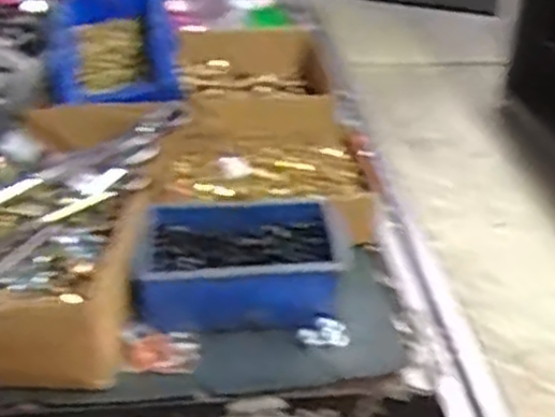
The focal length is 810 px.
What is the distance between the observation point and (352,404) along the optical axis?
0.52 metres

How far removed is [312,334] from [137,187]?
16.7 centimetres

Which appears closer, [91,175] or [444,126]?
[91,175]

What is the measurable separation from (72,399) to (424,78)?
24.26 inches

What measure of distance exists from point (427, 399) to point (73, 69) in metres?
0.44

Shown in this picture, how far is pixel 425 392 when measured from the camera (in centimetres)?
51.2

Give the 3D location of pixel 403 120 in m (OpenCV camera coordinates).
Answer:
(0.135, -0.094, 0.879)

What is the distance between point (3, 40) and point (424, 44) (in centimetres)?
49.4

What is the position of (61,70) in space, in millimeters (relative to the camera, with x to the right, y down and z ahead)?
(-191, -122, 726)

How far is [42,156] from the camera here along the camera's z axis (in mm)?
695

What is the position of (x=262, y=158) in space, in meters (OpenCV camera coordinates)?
(-0.013, -0.043, 0.708)

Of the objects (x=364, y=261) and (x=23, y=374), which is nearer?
(x=23, y=374)

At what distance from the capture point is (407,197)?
0.75 m

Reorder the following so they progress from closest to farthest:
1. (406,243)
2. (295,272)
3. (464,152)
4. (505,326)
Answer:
1. (295,272)
2. (505,326)
3. (406,243)
4. (464,152)

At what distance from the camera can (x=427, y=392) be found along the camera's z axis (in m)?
0.51

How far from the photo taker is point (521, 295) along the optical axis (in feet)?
2.08

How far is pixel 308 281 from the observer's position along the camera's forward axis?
1.779ft

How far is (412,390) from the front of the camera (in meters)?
0.51

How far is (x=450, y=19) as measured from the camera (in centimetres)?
105.8

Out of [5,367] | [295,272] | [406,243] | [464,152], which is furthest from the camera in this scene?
[464,152]

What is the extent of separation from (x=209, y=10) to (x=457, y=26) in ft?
1.04

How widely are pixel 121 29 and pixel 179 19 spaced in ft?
0.68

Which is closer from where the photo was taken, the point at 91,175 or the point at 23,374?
the point at 23,374
